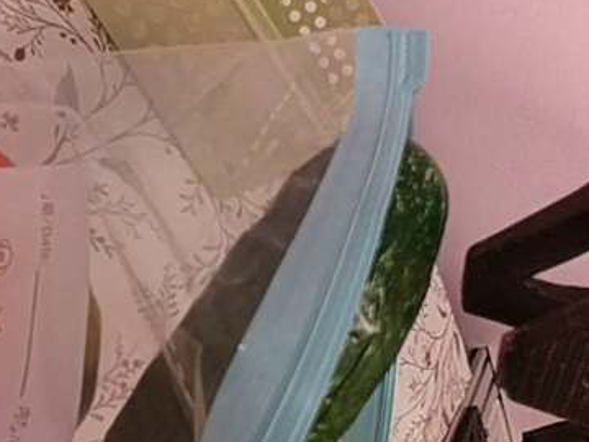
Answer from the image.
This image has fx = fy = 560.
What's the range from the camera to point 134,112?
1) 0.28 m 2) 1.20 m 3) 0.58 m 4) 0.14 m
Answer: 1) 0.28 m
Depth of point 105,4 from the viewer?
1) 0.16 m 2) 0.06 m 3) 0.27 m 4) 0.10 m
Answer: 3) 0.27 m
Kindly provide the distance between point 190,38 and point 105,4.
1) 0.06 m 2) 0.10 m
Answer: 1) 0.06 m
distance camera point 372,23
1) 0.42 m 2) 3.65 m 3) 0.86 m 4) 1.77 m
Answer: 1) 0.42 m
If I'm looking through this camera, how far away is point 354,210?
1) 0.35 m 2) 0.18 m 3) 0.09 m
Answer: 3) 0.09 m
